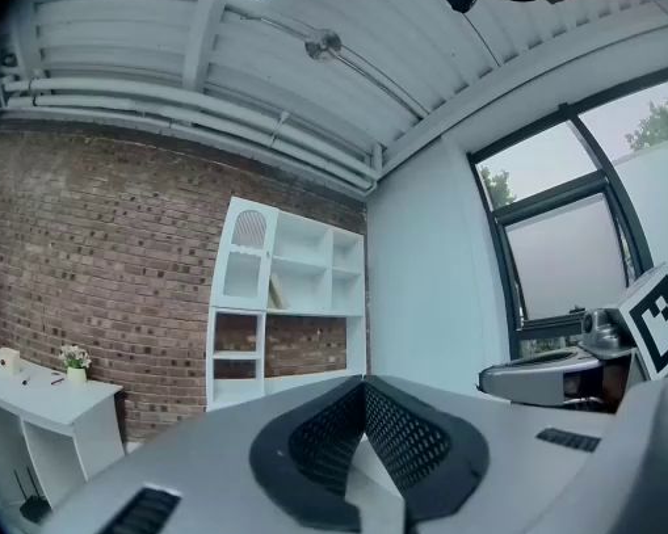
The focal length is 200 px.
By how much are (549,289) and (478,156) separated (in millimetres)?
1206

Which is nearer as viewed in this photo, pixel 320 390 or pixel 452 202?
pixel 320 390

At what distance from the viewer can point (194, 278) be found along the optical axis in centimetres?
121.0

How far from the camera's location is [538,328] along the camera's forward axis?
2.554 feet

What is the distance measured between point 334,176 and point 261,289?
1.279 m

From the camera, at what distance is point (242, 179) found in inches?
60.67

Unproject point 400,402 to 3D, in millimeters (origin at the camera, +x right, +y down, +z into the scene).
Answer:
(27, 58, 70)

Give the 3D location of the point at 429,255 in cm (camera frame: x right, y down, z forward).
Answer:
(70.6, -9.3, 135.9)

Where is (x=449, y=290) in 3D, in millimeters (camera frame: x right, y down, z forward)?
(766, 156, 1175)

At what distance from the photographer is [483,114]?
1052mm

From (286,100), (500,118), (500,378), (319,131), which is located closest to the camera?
(500,378)

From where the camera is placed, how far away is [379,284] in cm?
176.0

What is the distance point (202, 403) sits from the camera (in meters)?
1.012

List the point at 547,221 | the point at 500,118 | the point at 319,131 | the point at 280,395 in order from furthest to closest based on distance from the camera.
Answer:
the point at 319,131 → the point at 500,118 → the point at 547,221 → the point at 280,395

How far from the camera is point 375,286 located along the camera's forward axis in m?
1.792

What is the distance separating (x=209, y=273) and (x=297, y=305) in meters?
0.644

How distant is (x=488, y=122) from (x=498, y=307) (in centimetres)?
144.2

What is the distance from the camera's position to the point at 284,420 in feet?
0.203

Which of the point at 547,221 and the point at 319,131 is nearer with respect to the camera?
the point at 547,221

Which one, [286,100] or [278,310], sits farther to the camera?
[286,100]

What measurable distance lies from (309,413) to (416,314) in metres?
1.470

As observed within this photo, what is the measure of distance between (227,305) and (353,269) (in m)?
0.881

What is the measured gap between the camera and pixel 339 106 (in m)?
1.473
